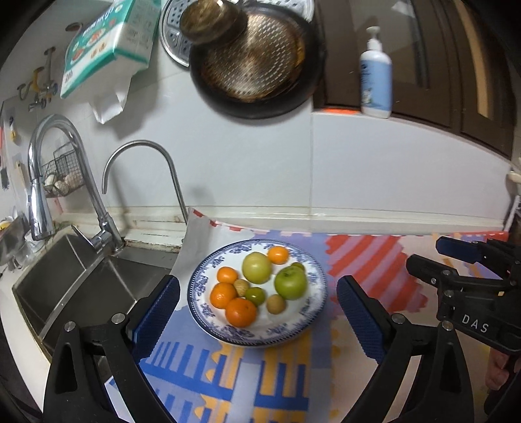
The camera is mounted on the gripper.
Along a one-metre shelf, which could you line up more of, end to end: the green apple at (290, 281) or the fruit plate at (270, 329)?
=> the green apple
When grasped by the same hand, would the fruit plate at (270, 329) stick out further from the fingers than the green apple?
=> yes
